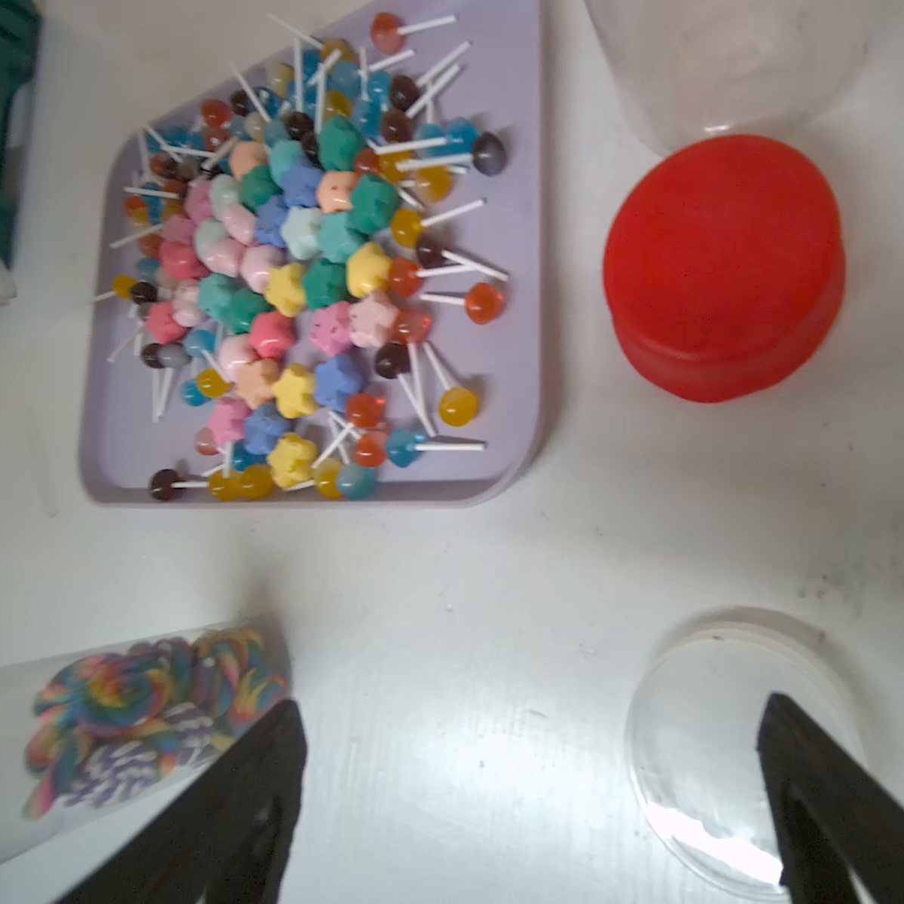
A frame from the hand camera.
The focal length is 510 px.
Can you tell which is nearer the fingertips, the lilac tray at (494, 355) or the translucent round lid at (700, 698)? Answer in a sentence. Between the lilac tray and the translucent round lid at (700, 698), the closer to the fingers is the translucent round lid.
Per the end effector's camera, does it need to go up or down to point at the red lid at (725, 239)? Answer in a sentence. To line up on the red lid at (725, 239), the camera view shows the gripper should go up.
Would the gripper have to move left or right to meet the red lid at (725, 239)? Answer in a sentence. To grasp the red lid at (725, 239), the jaws have to slide right.
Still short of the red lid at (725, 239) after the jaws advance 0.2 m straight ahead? No
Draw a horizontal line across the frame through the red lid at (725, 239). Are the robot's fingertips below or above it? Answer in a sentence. In the frame, the robot's fingertips are below the red lid at (725, 239).
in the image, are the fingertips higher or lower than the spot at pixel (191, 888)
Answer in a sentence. The fingertips are higher in the image.
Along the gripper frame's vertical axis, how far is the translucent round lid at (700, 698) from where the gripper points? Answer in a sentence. The up/down offset of the translucent round lid at (700, 698) from the tool axis, in the gripper frame, is 0.049 m down.
